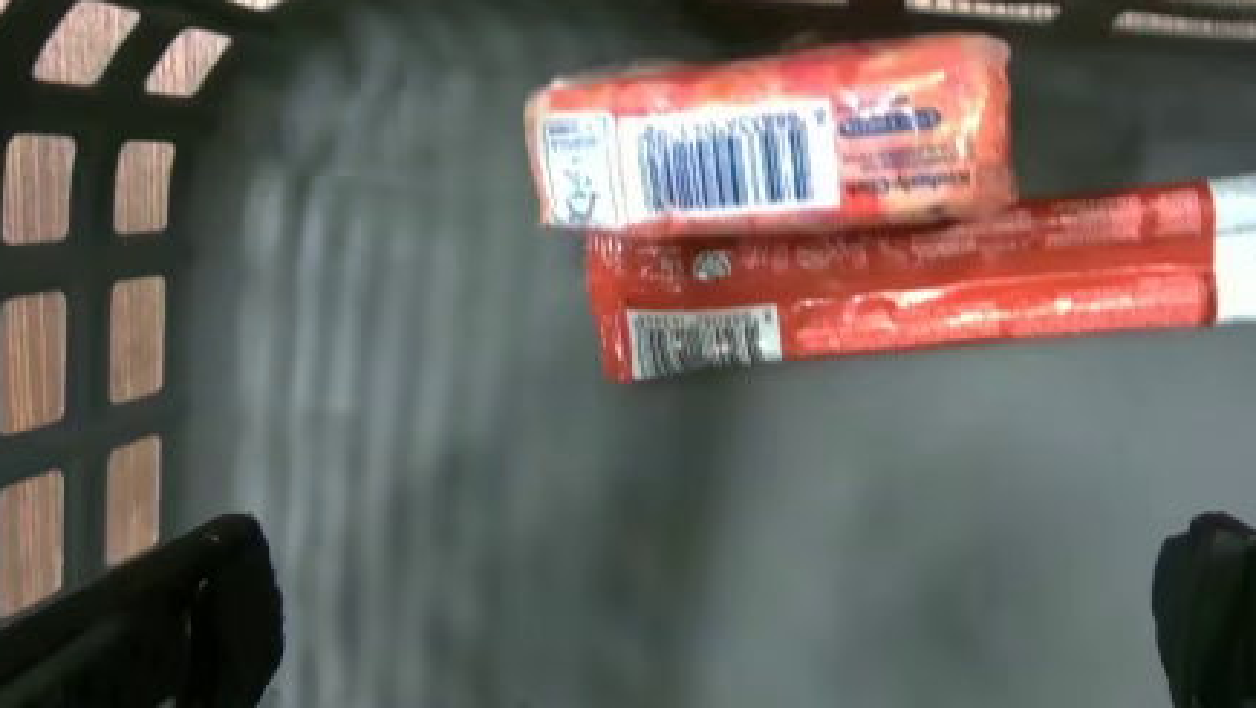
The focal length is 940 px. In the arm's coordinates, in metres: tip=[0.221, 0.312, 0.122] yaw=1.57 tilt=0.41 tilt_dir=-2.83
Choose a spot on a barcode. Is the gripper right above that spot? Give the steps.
Barcode: pixel (688, 339)
Spot straight below the gripper: (793, 365)
Offset right in the picture ≈ -0.022 m
Offset up in the picture ≈ 0.006 m
Picture right, in the arm's axes = (cos(yaw), sin(yaw)) = (cos(1.57), sin(1.57)) = (0.001, 1.000)
Picture up, in the arm's axes = (-sin(yaw), cos(yaw)) = (-1.000, 0.001)
Move = offset right × picture right + offset up × picture up = -0.022 × (0.001, 1.000) + 0.006 × (-1.000, 0.001) = (-0.006, -0.022) m
Target = tip + move = (0.221, 0.312) + (-0.006, -0.022) = (0.215, 0.290) m
Length of the move = √((-0.006)² + (-0.022)²) = 0.023 m
Lined up (within 0.02 m)? 0.023 ≥ 0.02, so no
